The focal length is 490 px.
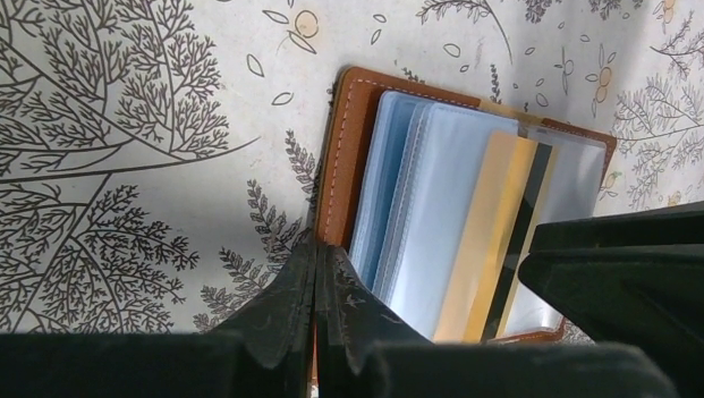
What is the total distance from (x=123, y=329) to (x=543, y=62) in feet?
0.595

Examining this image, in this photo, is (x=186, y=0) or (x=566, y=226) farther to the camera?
(x=566, y=226)

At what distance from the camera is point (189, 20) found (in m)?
0.115

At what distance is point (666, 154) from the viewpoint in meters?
0.293

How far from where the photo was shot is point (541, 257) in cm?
18.5

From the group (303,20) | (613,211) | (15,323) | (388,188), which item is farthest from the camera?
(613,211)

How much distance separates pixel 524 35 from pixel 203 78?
0.422 feet

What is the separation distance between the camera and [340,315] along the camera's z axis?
8.8 cm

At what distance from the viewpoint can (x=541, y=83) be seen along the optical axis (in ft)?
0.666

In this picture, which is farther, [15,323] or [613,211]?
[613,211]

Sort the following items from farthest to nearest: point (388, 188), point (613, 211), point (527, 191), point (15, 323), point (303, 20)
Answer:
point (613, 211), point (527, 191), point (388, 188), point (303, 20), point (15, 323)

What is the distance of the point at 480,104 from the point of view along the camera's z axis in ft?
0.606

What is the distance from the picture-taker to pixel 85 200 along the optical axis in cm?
11.1

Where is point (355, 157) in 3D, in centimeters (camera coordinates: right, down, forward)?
(0.1, -1.3, 15.1)

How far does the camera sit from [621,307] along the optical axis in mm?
174

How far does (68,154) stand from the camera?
0.350 feet

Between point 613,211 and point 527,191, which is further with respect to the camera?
point 613,211

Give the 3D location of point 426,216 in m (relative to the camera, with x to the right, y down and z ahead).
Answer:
(0.025, 0.006, 0.164)

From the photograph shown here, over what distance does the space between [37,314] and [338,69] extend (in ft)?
0.333

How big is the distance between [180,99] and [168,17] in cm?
1.9

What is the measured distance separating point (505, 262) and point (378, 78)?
98 mm

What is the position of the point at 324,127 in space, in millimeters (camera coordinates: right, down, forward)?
(-8, -21, 146)

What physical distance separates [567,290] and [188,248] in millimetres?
134
